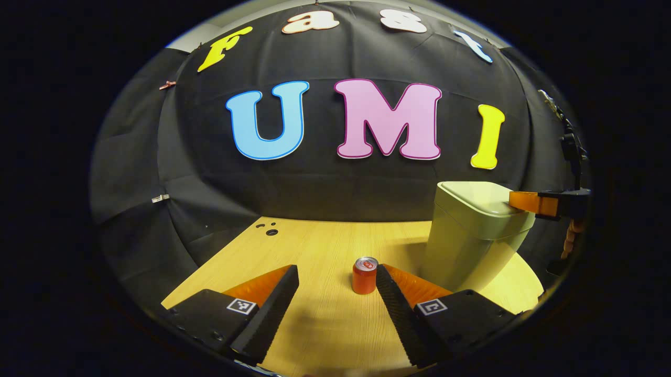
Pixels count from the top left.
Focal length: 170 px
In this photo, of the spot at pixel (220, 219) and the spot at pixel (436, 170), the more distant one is the spot at pixel (220, 219).
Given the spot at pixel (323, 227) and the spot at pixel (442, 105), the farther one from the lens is the spot at pixel (323, 227).
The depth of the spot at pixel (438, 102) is 16.1 in.
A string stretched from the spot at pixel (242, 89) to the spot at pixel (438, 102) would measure 28.2 in.
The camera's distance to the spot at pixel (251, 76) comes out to 17.0 in.
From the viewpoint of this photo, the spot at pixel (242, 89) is 17.9 in away.
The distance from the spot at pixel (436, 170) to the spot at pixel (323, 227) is 20.6 in.
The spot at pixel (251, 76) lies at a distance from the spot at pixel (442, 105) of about 27.7 in.
